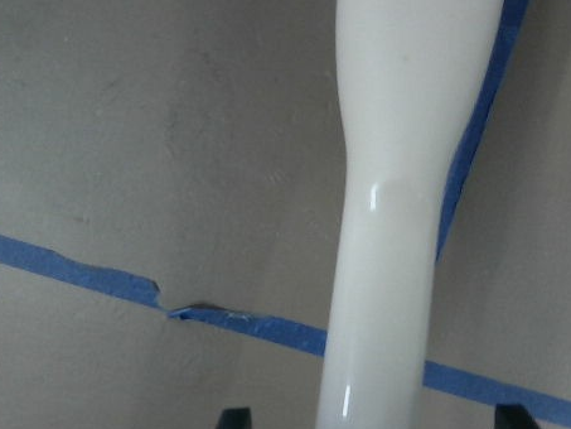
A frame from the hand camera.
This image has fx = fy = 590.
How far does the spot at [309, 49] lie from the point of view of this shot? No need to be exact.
18 cm, roughly.

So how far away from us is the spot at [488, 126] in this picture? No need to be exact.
Roughly 18 cm from the viewpoint.

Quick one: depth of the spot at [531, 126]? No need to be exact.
Somewhere near 18 cm.

